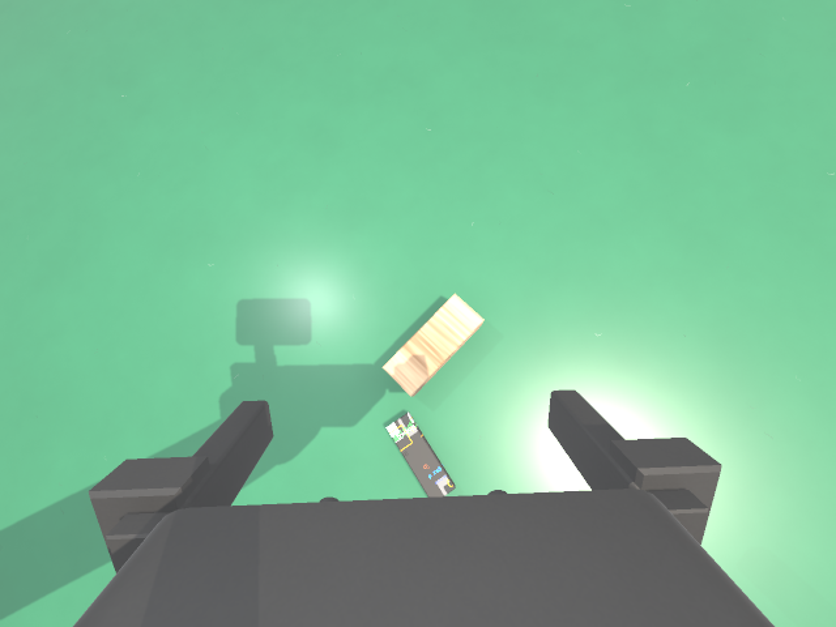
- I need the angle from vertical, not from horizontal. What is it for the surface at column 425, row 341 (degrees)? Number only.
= 90
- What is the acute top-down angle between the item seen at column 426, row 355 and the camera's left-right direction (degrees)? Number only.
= 45
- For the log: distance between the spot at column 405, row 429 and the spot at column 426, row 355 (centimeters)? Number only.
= 6.0
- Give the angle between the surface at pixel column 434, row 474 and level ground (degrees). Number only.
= 0
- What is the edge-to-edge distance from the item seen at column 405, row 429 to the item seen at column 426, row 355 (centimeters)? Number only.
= 1.3
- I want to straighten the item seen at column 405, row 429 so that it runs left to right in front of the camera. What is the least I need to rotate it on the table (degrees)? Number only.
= 56
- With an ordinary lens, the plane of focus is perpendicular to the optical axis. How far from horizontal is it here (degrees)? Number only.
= 14
